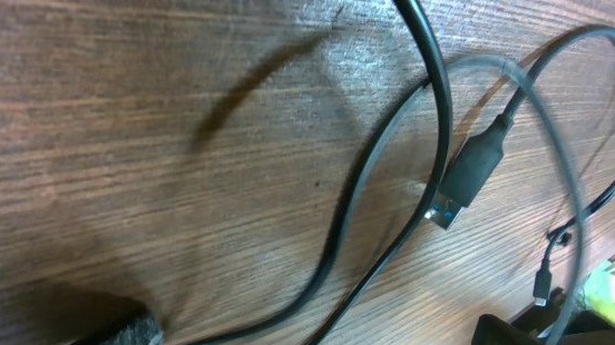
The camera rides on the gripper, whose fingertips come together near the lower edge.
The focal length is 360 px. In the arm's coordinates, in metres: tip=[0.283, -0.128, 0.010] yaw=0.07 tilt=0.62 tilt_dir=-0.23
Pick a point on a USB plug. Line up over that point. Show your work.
USB plug: at (480, 155)
Where the gripper would land: (266, 264)
Error right in the picture ≈ 0.088 m
Error up in the picture ≈ 0.017 m
Picture right, in the arm's axes = (cos(yaw), sin(yaw)) = (cos(0.07), sin(0.07)) = (0.998, 0.070)
Picture up, in the arm's axes = (-sin(yaw), cos(yaw)) = (-0.070, 0.998)
Move = error right × picture right + error up × picture up = 0.088 × (0.998, 0.070) + 0.017 × (-0.070, 0.998) = (0.087, 0.023) m
Goal = tip + move = (0.283, -0.128) + (0.087, 0.023) = (0.370, -0.105) m
Distance to move = √(0.087² + 0.023²) = 0.090 m
Lined up before moving (within 0.02 m)? 0.090 ≥ 0.02, so no
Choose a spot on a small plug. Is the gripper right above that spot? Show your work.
Small plug: at (543, 279)
Where the gripper would land: (266, 264)
Error right in the picture ≈ 0.227 m
Error up in the picture ≈ -0.135 m
Picture right, in the arm's axes = (cos(yaw), sin(yaw)) = (cos(0.07), sin(0.07)) = (0.998, 0.070)
Picture up, in the arm's axes = (-sin(yaw), cos(yaw)) = (-0.070, 0.998)
Move = error right × picture right + error up × picture up = 0.227 × (0.998, 0.070) + (-0.135) × (-0.070, 0.998) = (0.236, -0.119) m
Goal = tip + move = (0.283, -0.128) + (0.236, -0.119) = (0.519, -0.247) m
Distance to move = √(0.236² + (-0.119)²) = 0.264 m
Lined up (within 0.02 m)? 0.264 ≥ 0.02, so no
